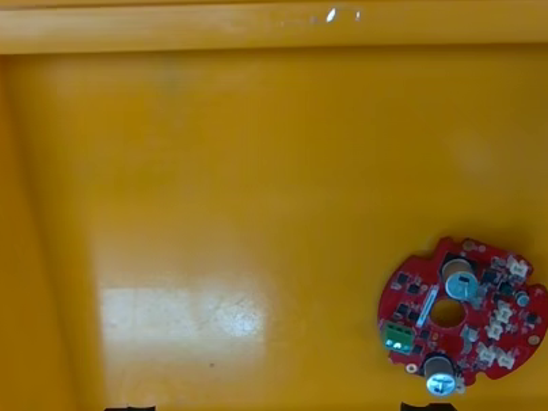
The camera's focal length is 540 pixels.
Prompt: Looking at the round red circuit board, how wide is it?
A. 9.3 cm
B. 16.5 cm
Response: A

